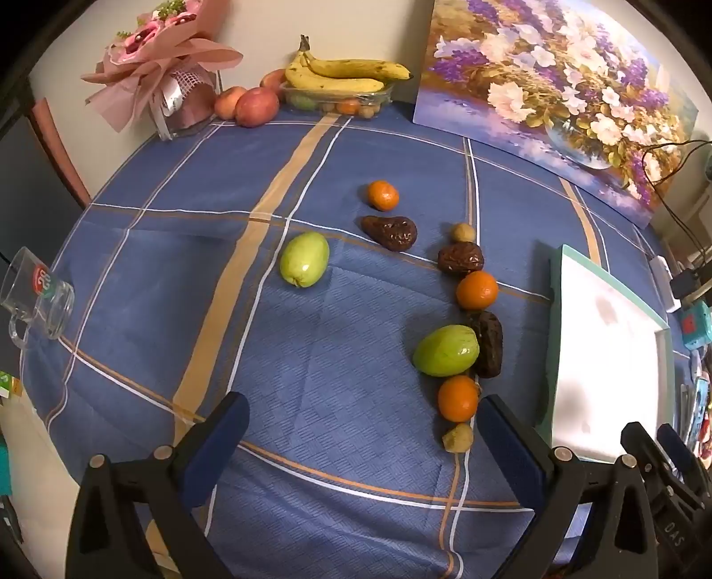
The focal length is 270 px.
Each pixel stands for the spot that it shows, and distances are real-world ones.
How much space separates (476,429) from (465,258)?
150mm

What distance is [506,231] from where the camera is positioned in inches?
11.24

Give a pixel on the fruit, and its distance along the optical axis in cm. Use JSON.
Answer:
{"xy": [458, 397], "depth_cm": 17.0}

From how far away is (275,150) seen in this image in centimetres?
33.7

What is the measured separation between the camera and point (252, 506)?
14.5cm

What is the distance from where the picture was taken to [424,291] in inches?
9.49

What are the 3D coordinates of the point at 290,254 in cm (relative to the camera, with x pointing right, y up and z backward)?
(-5.4, 3.0, -21.9)

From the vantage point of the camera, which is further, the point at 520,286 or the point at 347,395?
the point at 520,286

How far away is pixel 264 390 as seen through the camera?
19.3 centimetres

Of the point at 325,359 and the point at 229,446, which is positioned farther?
the point at 325,359

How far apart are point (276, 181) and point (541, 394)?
364 millimetres

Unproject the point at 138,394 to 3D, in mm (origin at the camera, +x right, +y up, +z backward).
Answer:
(-201, -90, -177)

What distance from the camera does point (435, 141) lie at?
14.54 inches

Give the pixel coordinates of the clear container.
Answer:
[337, 100]

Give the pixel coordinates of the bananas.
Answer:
(347, 73)

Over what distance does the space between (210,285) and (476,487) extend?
0.959 feet

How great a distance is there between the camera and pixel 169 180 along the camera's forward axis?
316 mm

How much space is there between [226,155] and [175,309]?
0.246 meters

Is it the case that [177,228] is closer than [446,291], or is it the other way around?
[446,291]

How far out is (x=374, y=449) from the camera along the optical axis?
0.175 metres
